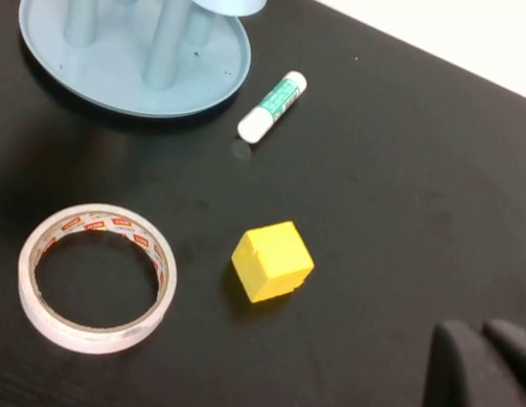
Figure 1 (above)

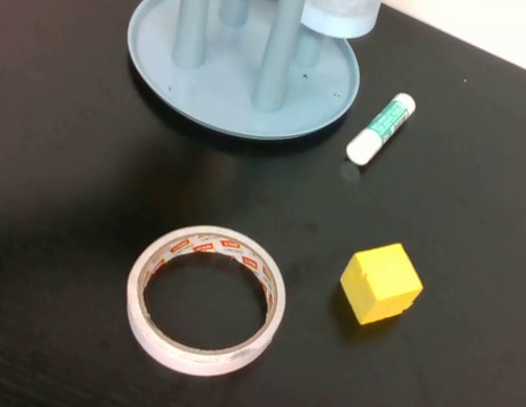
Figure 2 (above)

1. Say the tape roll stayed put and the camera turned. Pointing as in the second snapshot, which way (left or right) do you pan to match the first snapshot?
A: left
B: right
B
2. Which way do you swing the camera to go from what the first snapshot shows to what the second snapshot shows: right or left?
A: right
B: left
B
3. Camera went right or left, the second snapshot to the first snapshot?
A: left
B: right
B
